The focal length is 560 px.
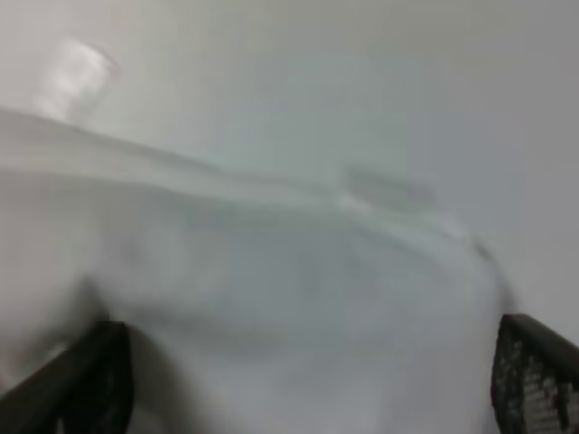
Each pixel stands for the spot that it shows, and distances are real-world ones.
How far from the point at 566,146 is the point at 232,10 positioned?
112 mm

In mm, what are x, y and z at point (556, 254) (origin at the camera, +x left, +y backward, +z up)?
(-83, -176, -12)

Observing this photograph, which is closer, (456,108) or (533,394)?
(533,394)

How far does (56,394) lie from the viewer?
8.9cm

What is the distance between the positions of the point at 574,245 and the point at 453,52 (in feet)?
0.234

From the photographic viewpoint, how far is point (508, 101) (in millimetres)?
179

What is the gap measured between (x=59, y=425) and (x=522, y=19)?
0.565 ft

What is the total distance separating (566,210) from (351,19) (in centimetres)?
9.0

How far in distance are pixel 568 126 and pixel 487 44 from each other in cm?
3.6

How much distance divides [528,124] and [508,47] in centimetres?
2.5

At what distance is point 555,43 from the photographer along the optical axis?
7.08 inches

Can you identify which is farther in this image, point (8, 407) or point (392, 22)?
point (392, 22)

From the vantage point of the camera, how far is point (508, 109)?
0.178 meters

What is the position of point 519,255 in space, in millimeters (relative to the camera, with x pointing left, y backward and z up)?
(-71, -174, -12)

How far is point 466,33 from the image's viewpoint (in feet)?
0.588

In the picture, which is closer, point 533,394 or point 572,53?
point 533,394

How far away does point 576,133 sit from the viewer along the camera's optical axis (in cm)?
17.9

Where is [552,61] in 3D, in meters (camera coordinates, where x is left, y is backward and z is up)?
(-0.083, -0.180, 0.049)

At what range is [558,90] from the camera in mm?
179

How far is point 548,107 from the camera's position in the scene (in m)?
0.179

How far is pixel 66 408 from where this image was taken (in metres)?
0.090
